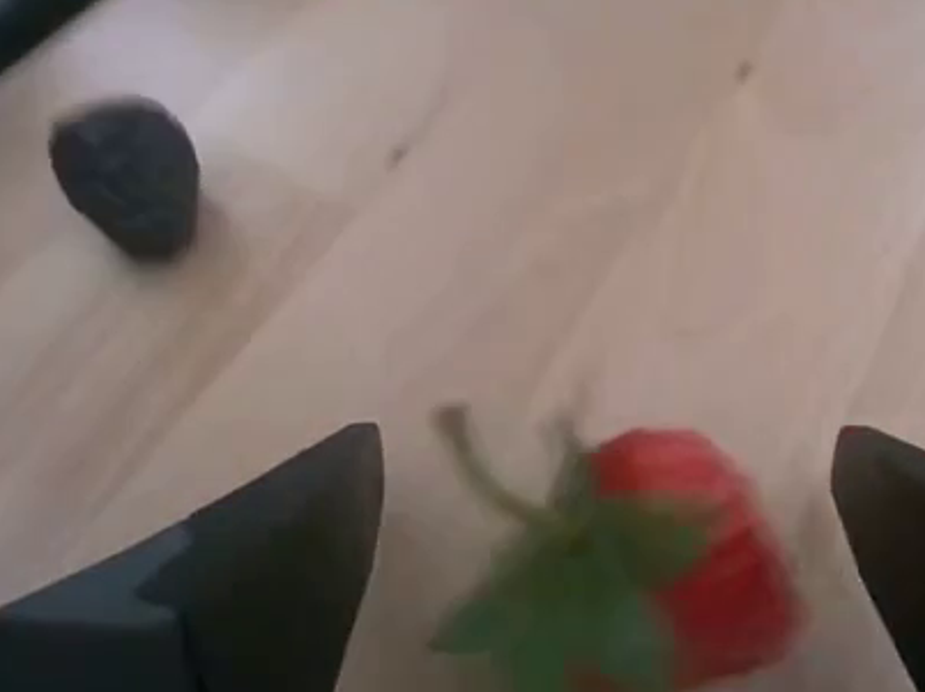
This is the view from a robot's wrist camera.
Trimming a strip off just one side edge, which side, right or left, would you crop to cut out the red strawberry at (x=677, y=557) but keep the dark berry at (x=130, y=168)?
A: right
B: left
A
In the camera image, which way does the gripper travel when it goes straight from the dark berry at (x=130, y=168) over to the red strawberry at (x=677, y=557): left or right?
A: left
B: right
B
